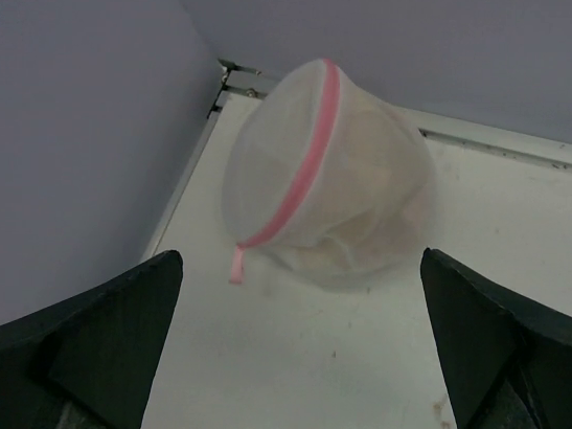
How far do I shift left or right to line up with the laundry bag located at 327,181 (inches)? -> right: 0.3 in
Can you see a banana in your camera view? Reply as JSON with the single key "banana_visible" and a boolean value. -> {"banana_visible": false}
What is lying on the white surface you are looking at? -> A whitish mesh bag
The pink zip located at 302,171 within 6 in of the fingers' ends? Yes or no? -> yes
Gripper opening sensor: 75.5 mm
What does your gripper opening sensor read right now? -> My gripper opening sensor reads 75.5 mm.
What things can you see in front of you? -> A white mesh bag with a pink strip, a white surface, grey walls, black gripper fingers
